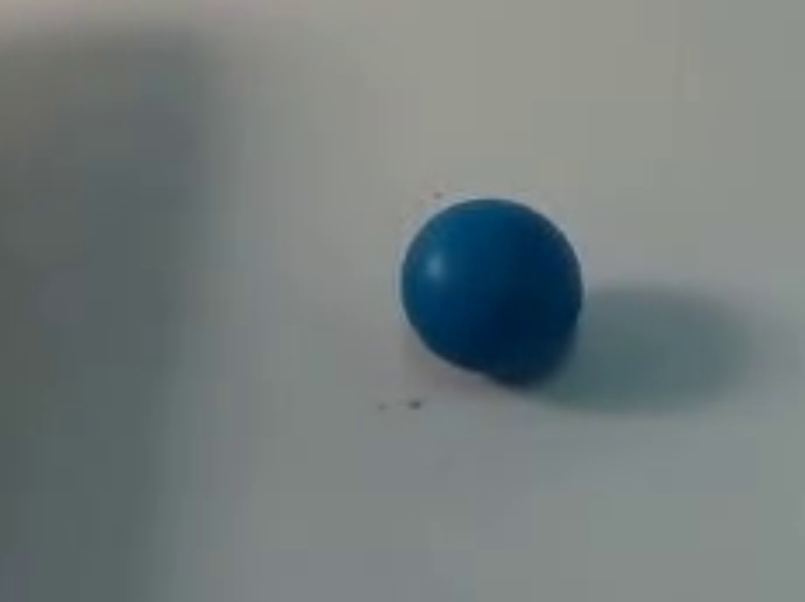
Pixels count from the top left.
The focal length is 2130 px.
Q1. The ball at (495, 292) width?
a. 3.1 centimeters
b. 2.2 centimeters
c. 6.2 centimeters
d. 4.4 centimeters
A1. d

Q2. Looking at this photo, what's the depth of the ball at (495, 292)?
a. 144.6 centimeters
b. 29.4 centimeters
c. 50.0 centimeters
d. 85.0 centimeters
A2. c

